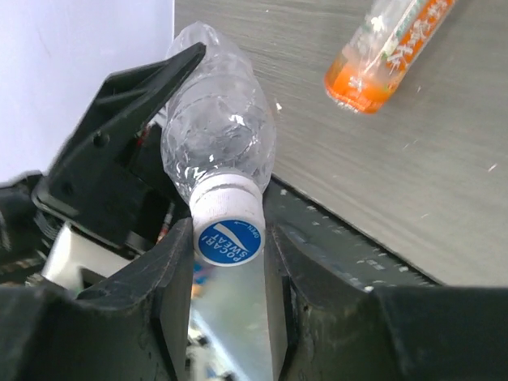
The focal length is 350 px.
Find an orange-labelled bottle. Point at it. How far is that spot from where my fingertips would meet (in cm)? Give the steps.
Where the fingertips would meet: pixel (229, 227), depth: about 14.9 cm
Orange-labelled bottle: pixel (364, 74), depth: about 30.6 cm
Ahead = object depth - fingertip depth = 30.6 - 14.9 = 15.7 cm
Right of the fingertips: about 11.6 cm
Down from the fingertips: about -11.6 cm
Straight-line distance = sqrt(ahead^2 + right^2 + down^2) = sqrt(15.7^2 + 11.6^2 + (-11.6)^2) = 22.7 cm
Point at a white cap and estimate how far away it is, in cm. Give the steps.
Position in the image: (226, 199)
Opposite edges: (223, 174), (231, 265)
Size in pixels = sqrt((231 - 223)^2 + (265 - 174)^2) = 91 px
Actual size: about 3.8 cm
Depth = focal length * actual size / size in pixels = 350 * 3.8 / 91 = 14.6 cm
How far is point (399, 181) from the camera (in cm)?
36.9
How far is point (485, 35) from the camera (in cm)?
27.9
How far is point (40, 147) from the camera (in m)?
0.703
